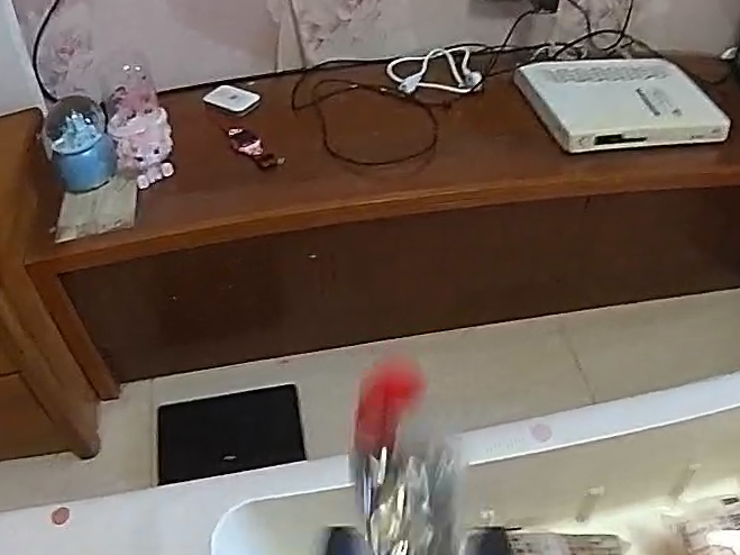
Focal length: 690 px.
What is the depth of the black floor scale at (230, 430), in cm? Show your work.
Real span ≈ 25.4 cm
Edge pixels: (156, 446), (301, 421)
Apparent span = sqrt((301 - 156)^2 + (446 - 421)^2) = 147 px
Depth = focal length * real span / apparent span = 690 * 25.4 / 147 = 119.2 cm
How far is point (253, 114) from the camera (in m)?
1.069
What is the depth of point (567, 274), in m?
1.180
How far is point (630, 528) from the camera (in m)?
0.354
